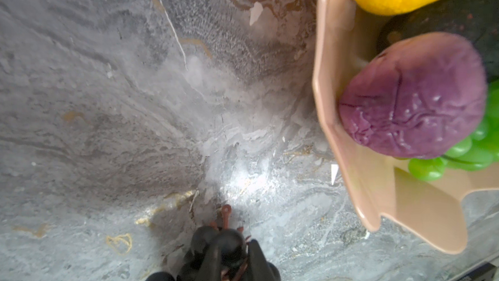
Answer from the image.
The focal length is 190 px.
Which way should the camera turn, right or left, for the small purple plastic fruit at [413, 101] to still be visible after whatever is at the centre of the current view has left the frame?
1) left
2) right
2
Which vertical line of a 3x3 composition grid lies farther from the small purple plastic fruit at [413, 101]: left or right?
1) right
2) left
2
